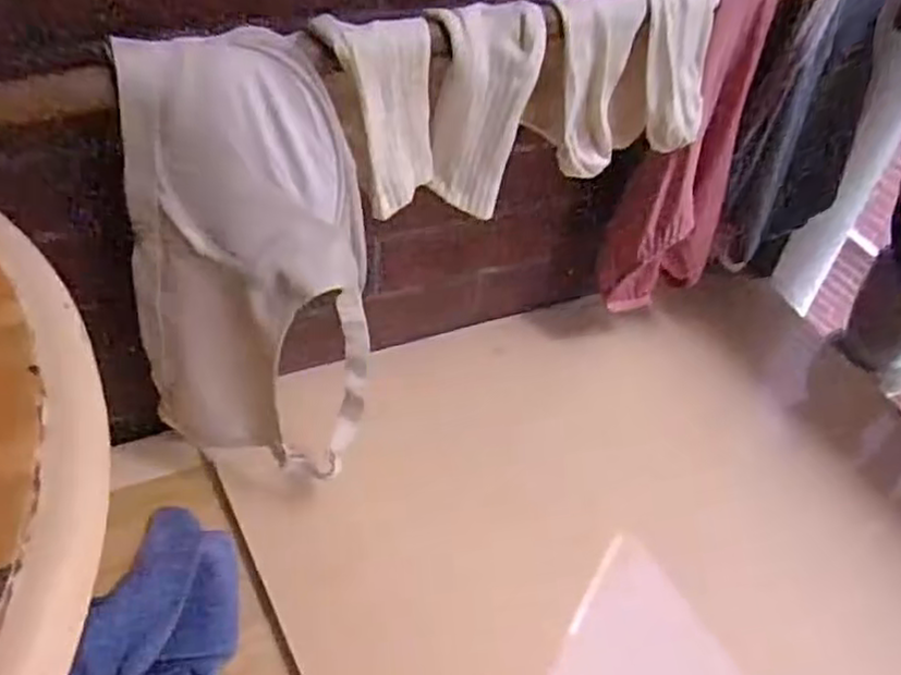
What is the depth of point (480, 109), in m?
0.546
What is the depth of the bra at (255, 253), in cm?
54.7
